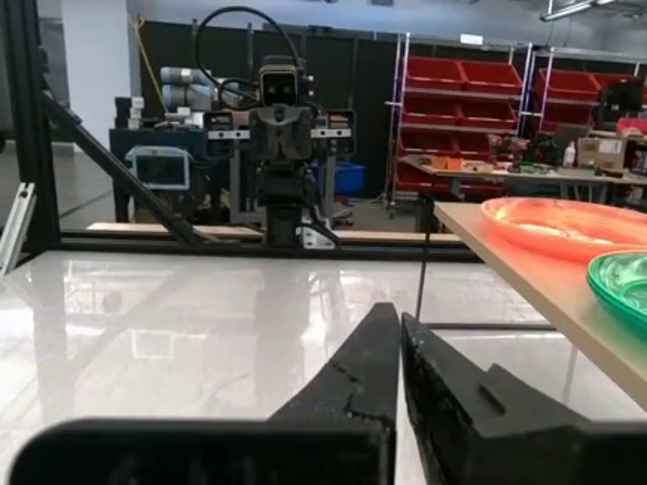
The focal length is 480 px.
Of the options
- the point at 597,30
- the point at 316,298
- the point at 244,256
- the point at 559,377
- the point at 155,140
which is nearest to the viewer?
the point at 559,377

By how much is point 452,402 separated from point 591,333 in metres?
0.194

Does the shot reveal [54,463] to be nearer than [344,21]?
Yes

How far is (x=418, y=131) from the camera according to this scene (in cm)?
418.8

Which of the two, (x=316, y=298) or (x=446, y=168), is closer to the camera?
(x=316, y=298)

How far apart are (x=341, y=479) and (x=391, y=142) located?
14.246 ft

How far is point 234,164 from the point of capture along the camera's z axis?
9.049ft

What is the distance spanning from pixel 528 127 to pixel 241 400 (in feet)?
14.302

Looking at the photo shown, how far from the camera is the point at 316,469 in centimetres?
3.7

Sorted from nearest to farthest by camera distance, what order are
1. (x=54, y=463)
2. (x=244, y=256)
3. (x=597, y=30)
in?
(x=54, y=463) < (x=244, y=256) < (x=597, y=30)

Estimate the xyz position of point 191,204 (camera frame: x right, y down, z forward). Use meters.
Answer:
(-0.762, -0.220, 2.821)

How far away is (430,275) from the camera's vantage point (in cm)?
71.2

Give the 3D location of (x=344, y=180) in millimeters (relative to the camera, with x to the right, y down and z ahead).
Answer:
(172, -494, 3851)

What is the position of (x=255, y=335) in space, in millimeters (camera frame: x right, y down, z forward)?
(-71, 98, 512)

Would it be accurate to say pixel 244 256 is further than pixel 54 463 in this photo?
Yes

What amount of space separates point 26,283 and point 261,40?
430.5 centimetres

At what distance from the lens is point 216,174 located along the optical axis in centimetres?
275.3

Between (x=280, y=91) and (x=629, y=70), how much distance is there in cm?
504.5

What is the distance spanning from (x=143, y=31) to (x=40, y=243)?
4059 millimetres

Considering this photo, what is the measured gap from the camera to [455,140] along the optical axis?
13.642 feet

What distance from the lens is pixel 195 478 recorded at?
0.038m

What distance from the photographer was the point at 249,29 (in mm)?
4414

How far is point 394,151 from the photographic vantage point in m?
4.243
